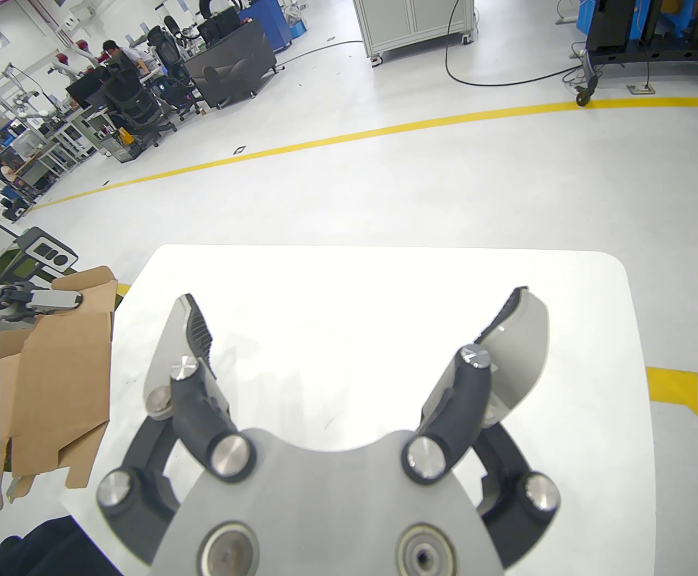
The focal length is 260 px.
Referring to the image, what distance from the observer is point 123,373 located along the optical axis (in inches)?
20.46

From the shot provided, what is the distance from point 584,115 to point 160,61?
4604 mm

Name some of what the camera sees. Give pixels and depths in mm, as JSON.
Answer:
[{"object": "carton", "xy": [55, 383], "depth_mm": 231}]

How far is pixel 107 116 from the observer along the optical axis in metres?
3.12

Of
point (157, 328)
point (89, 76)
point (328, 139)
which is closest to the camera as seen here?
point (157, 328)

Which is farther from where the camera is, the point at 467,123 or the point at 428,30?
the point at 428,30

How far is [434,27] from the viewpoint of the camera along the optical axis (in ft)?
6.68

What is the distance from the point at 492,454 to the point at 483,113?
79.58 inches

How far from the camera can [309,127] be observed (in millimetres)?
2221

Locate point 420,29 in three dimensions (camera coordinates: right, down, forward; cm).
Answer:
(71.7, -212.4, 207.6)

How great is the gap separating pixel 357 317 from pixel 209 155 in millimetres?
2896

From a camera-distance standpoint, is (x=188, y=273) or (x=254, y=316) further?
(x=188, y=273)

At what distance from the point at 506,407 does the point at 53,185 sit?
657.7cm

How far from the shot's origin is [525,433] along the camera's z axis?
10.47 inches

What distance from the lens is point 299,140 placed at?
2.14 m

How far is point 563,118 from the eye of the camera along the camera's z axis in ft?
4.22

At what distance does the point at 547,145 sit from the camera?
122.2 centimetres

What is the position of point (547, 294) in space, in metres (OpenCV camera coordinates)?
(0.281, 0.023, 0.329)
